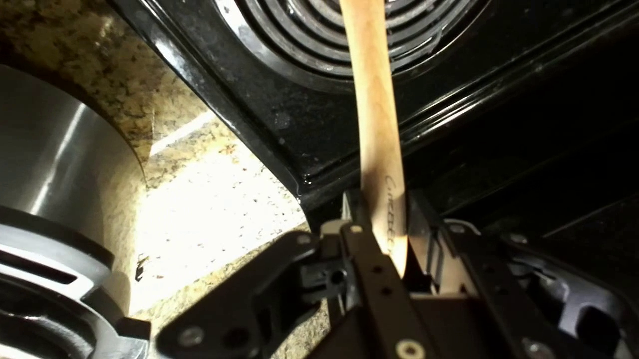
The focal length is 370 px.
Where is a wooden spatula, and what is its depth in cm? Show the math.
Location: (360, 26)
Edge pixels: (359, 139), (398, 135)
Size in pixels = √((398 − 359)² + (139 − 135)²) = 39 px
True size ≈ 1.7 cm
Distance = focal length × true size / size in pixels = 370 × 1.7 / 39 = 16.1 cm
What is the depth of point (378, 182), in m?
0.158
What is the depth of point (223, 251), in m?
0.502
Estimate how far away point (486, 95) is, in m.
0.336
